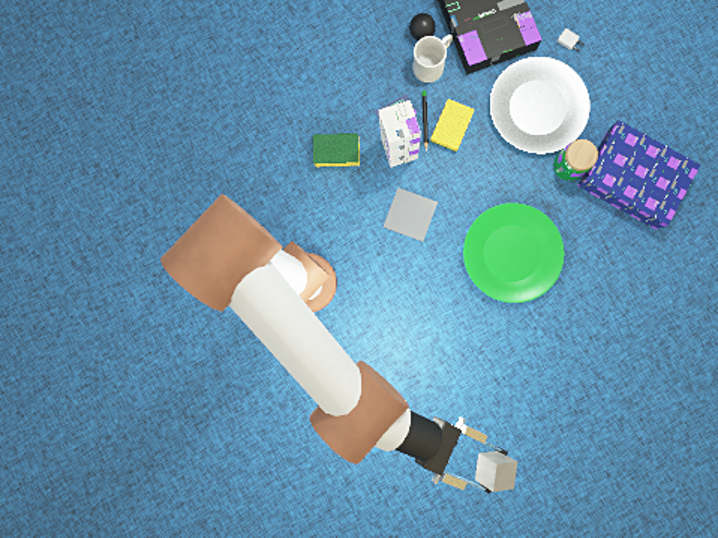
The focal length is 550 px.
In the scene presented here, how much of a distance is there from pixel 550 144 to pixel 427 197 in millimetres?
308

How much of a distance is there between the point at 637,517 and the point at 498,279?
60.2cm

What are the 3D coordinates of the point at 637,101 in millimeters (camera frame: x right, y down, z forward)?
(655, -395, 1236)

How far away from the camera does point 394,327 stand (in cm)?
124.2

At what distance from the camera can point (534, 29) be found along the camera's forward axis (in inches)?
47.84

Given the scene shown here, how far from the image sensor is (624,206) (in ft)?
3.901

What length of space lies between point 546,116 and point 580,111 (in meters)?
0.078

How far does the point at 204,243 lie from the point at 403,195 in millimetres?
669

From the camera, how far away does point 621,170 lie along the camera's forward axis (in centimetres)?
116.8

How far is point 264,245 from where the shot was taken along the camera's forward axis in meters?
0.686

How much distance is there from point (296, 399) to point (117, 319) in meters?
0.447

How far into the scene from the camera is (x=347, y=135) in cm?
124.7

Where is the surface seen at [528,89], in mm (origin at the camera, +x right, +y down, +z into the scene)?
(398, -423, 1254)

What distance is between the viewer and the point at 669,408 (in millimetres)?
1184

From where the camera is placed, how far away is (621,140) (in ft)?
3.847

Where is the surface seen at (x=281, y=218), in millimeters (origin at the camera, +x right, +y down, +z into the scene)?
(-179, -119, 1280)

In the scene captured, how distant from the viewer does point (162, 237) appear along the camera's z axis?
51.06 inches
